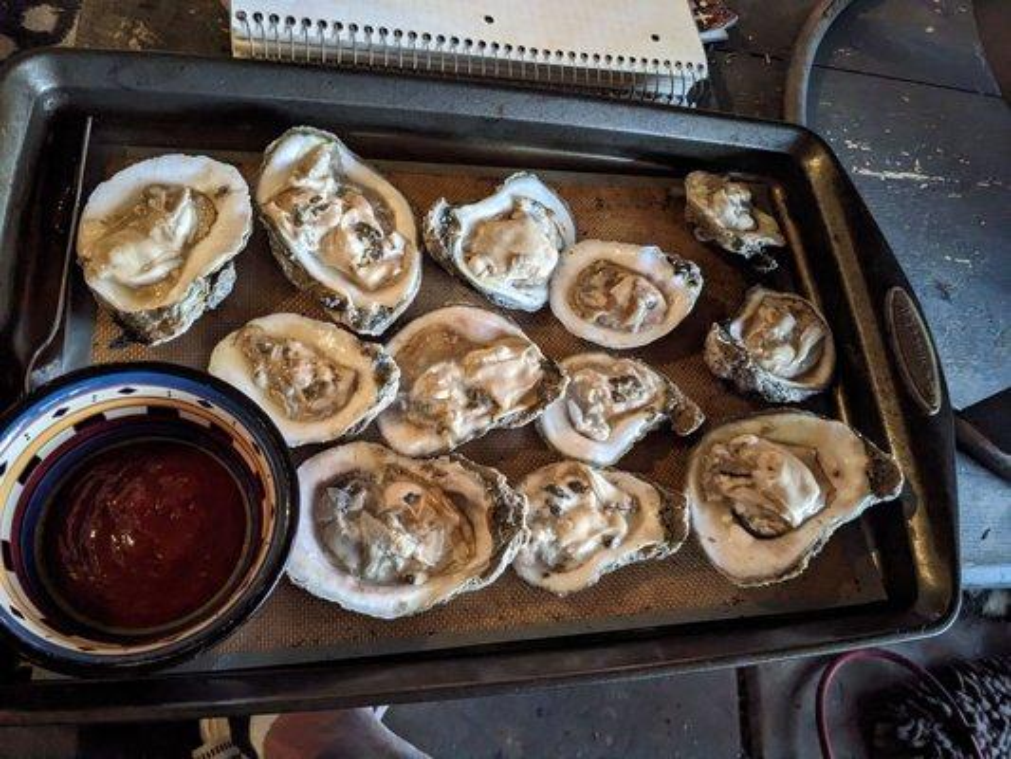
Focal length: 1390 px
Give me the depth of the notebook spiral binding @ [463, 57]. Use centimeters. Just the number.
79.1
